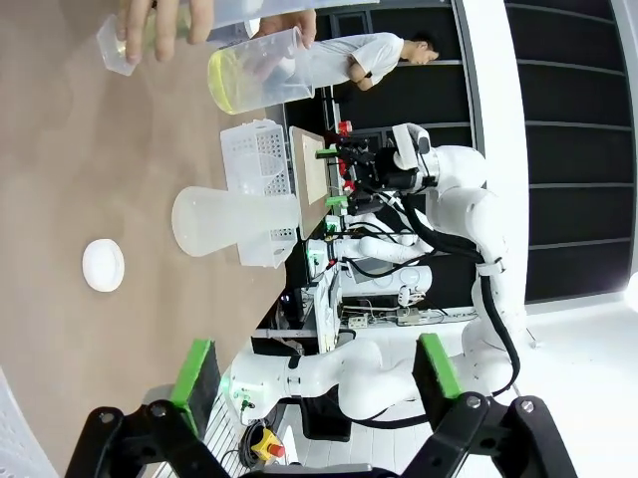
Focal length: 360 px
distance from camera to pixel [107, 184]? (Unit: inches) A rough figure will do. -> About 13 in
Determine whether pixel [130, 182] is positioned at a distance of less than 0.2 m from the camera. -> No
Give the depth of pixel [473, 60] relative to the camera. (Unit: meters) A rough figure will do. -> About 3.70 m
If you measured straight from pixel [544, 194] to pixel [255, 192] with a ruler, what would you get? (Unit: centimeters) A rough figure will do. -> About 470 cm
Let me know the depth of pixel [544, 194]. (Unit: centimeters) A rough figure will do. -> About 411 cm
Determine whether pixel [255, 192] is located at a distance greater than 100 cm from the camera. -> No
